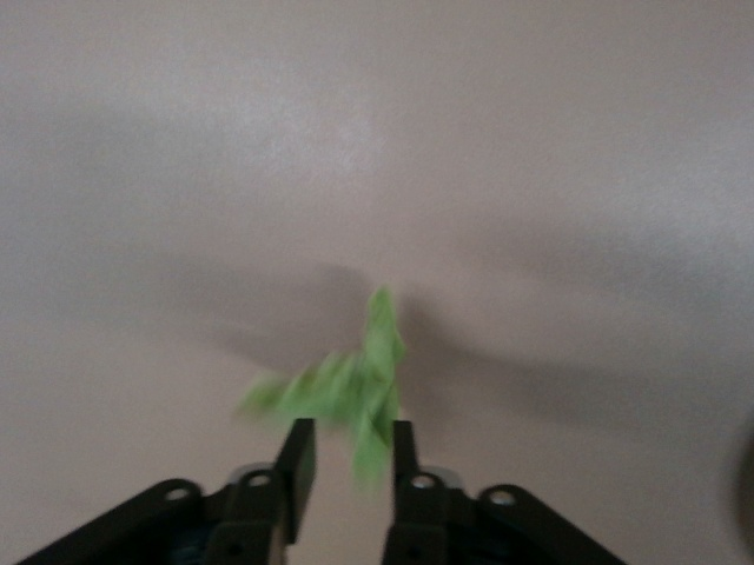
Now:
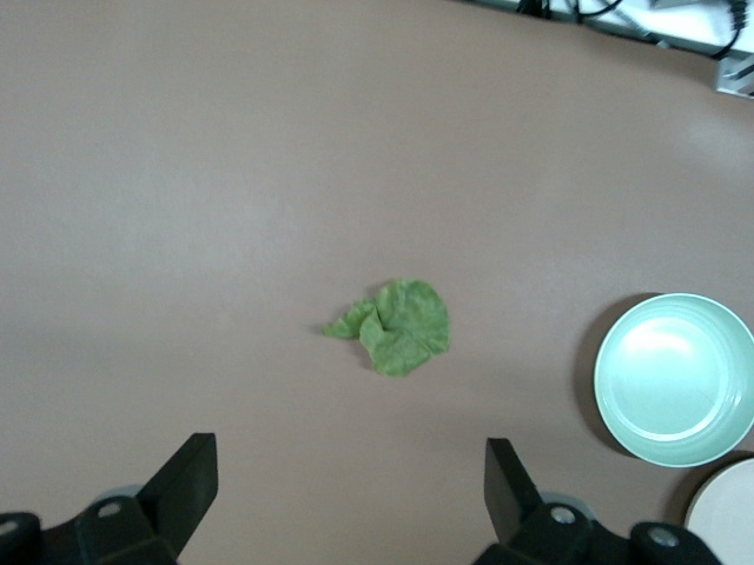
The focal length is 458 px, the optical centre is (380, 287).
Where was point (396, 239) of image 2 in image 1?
[423, 204]
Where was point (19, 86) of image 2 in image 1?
out of view
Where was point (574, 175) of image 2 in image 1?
out of view
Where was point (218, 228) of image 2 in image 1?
[116, 174]
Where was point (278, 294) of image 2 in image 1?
[218, 291]
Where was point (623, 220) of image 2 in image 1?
out of view
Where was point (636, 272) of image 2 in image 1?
out of view
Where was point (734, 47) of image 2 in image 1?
out of view
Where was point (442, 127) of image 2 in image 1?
out of view
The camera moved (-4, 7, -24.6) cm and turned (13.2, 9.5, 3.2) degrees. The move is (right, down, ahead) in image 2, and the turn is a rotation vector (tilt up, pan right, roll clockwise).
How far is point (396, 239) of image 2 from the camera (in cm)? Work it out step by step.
Match in image 1: (423, 204)
Lens distortion: small
Corrected for the turn = (423, 204) rotated by (-13.2, -9.5, -3.2) degrees = (345, 311)
Shift in y = 311 - 239 = 72 px
Pixels from centre = 311 - 287 = 24 px
Depth = (focal length × move down - pixels from centre × move ahead) / shift = (458 × 7 - 24 × (-24.6)) / 72 = (3206 - (-590.4)) / 72 = 3796.4 / 72 = 52.7 cm
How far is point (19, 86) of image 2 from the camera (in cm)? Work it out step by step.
Match in image 1: out of view, so can't triangulate
Depth by eye ≈ 51.5 cm
